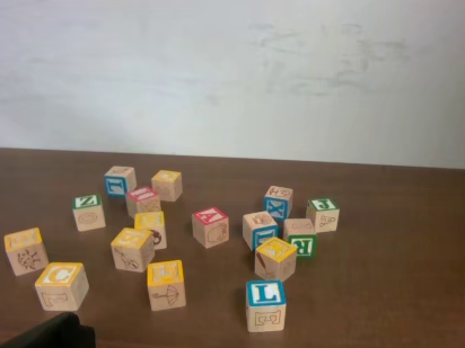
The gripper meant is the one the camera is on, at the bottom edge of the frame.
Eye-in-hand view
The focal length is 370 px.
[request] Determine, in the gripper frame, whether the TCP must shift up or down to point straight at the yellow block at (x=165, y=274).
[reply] Down
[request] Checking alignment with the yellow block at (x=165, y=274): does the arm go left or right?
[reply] Left
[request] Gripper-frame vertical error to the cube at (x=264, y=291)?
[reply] Down: 12.6 centimetres
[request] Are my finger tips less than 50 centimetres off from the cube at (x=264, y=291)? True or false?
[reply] True
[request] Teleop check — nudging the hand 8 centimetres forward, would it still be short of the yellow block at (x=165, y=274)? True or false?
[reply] True
